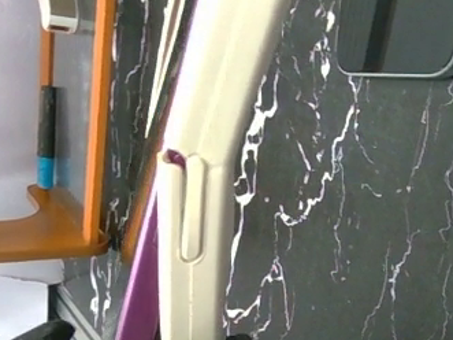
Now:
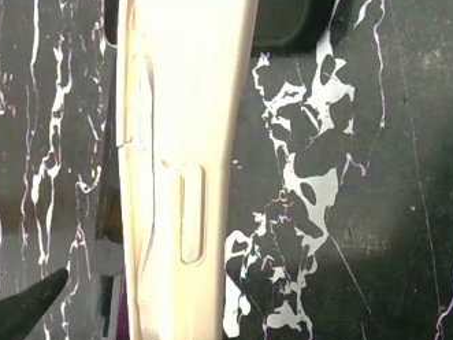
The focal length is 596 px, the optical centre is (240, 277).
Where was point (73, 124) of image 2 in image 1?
[275, 150]
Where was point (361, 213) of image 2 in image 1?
out of view
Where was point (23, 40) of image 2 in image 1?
hidden
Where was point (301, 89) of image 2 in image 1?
out of view
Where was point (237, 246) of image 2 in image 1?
out of view
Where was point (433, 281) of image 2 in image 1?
out of view
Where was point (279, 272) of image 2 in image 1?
out of view
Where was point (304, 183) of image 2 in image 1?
out of view
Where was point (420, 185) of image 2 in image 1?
out of view
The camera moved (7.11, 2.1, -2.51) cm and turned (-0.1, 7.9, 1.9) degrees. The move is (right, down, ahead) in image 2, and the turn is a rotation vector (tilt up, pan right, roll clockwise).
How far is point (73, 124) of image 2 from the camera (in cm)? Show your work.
Same point in image 1: (275, 150)
Lens distortion: small
Without the rotation = (275, 150) rotated by (0.1, -7.9, -1.9) degrees = (188, 149)
Disparity in x = 188 - 73 = 115 px
Pixels from centre = 188 - 240 = -52 px
Depth = (focal length * move right - pixels from centre * move ahead) / disparity = (596 * 7.11 - (-52) * (-2.51)) / 115 = (4237.56 - 130.52) / 115 = 4107.04 / 115 = 35.7 cm
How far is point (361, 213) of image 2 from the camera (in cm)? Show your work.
Same point in image 1: out of view, so can't triangulate
Estimated depth ≈ 19.8 cm
